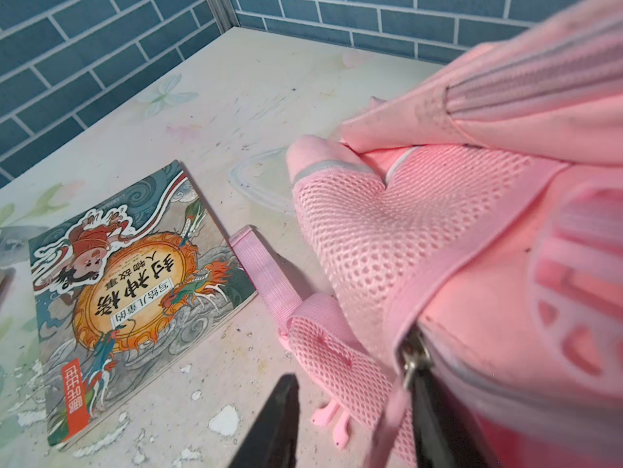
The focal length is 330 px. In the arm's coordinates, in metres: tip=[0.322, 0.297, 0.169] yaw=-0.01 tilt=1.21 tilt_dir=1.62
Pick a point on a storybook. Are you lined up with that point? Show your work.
Storybook: pixel (139, 294)
Going straight down, the gripper lands at: (388, 460)
Error right in the picture ≈ -0.226 m
Error up in the picture ≈ 0.124 m
Picture right, in the arm's axes = (cos(yaw), sin(yaw)) = (cos(-0.01), sin(-0.01)) = (1.000, -0.010)
Picture up, in the arm's axes = (-sin(yaw), cos(yaw)) = (0.010, 1.000)
Move = error right · picture right + error up · picture up = -0.226 · (1.000, -0.010) + 0.124 · (0.010, 1.000) = (-0.225, 0.126) m
Target = tip + move = (0.322, 0.297) + (-0.225, 0.126) = (0.097, 0.423) m
Distance to move = √((-0.225)² + 0.126²) = 0.258 m
Lined up (within 0.02 m)? 0.258 ≥ 0.02, so no
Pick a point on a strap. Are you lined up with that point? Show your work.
Strap: pixel (265, 272)
Going straight down, the gripper lands at: (388, 460)
Error right in the picture ≈ -0.100 m
Error up in the picture ≈ 0.132 m
Picture right, in the arm's axes = (cos(yaw), sin(yaw)) = (cos(-0.01), sin(-0.01)) = (1.000, -0.010)
Picture up, in the arm's axes = (-sin(yaw), cos(yaw)) = (0.010, 1.000)
Move = error right · picture right + error up · picture up = -0.100 · (1.000, -0.010) + 0.132 · (0.010, 1.000) = (-0.099, 0.133) m
Target = tip + move = (0.322, 0.297) + (-0.099, 0.133) = (0.223, 0.430) m
Distance to move = √((-0.099)² + 0.133²) = 0.166 m
Lined up (within 0.02 m)? 0.166 ≥ 0.02, so no
